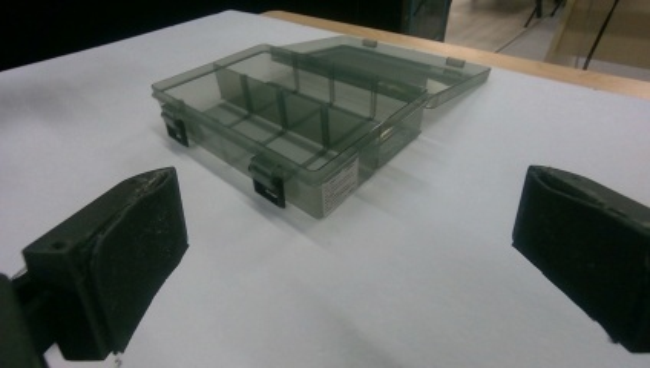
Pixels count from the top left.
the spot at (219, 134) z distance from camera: 235 mm
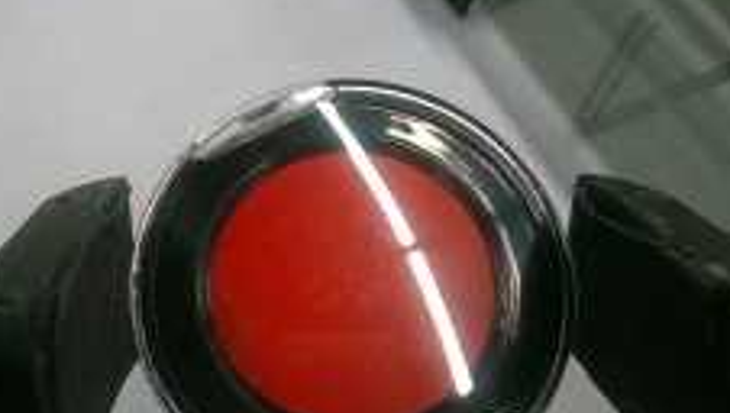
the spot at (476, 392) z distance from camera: 86 mm
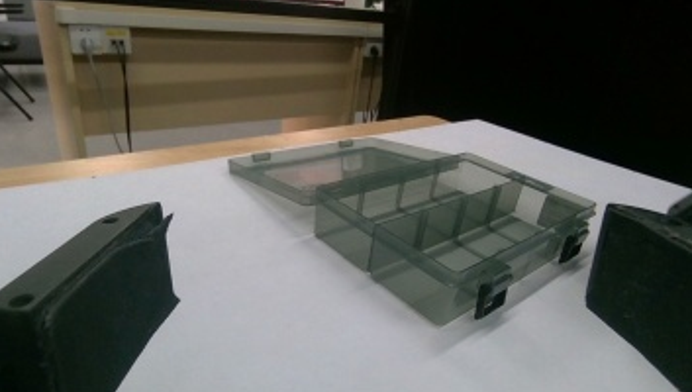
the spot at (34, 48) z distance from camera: 2589 mm
